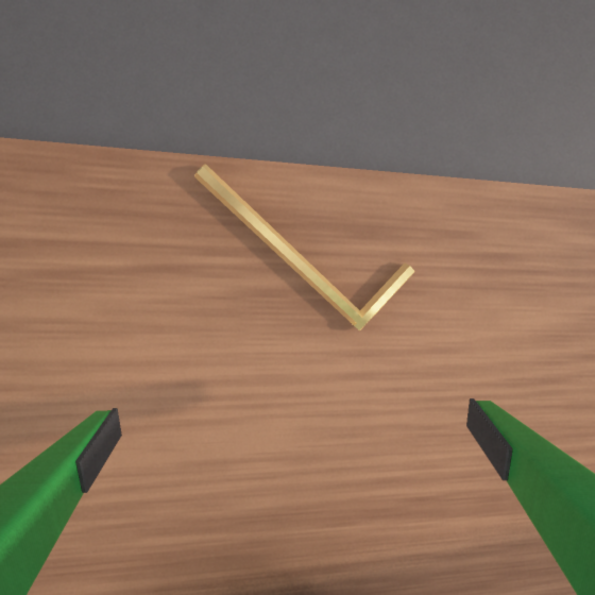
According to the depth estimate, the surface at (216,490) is fourteen centimetres from the camera.
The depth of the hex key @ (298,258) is twelve centimetres.
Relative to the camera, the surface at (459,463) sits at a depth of fifteen centimetres.
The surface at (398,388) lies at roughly fourteen centimetres from the camera.
